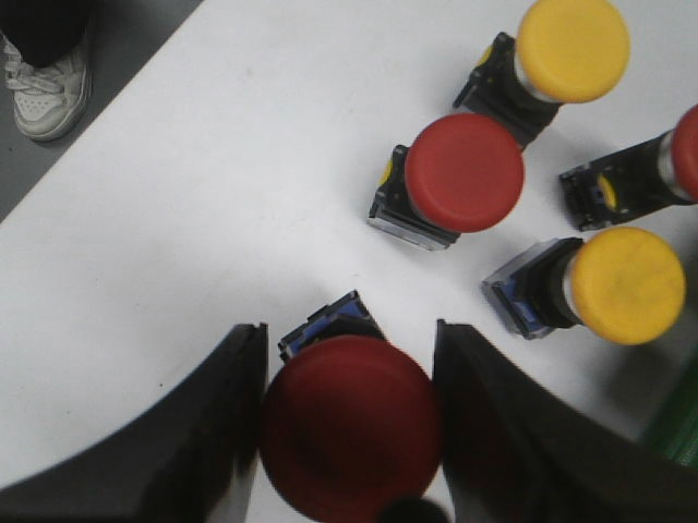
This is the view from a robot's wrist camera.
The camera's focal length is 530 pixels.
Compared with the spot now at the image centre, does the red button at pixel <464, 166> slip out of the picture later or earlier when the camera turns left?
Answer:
Earlier.
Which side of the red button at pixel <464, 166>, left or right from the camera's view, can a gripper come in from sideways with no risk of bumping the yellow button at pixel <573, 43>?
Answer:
Left.
